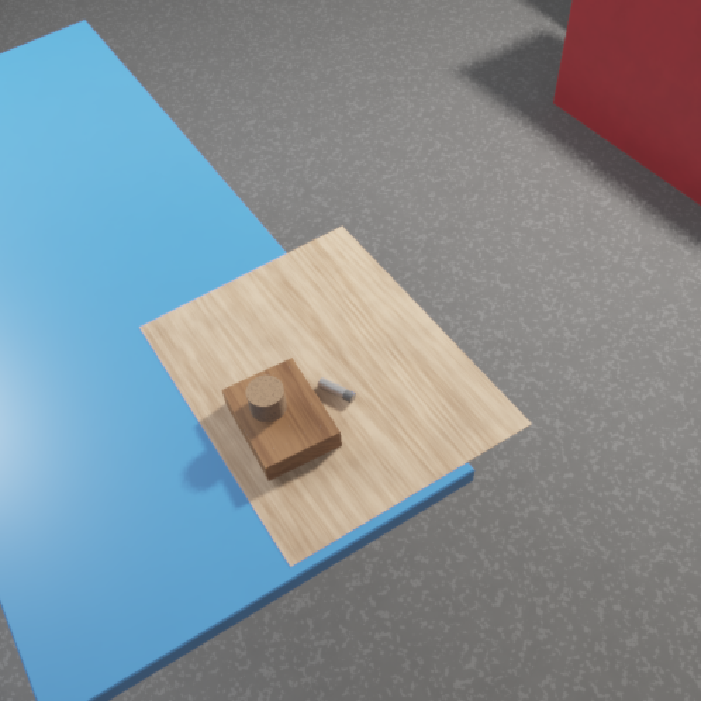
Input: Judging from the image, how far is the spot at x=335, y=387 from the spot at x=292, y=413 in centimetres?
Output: Approx. 7 centimetres.
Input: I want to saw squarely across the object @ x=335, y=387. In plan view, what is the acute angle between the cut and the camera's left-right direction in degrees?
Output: Approx. 56 degrees.
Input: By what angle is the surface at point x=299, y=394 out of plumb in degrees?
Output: Approx. 90 degrees.
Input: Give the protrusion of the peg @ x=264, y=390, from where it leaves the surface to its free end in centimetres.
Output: Approx. 4 centimetres.
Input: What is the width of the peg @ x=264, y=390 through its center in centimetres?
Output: Approx. 5 centimetres.
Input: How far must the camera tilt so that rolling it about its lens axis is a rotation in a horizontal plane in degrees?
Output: Approx. 38 degrees.
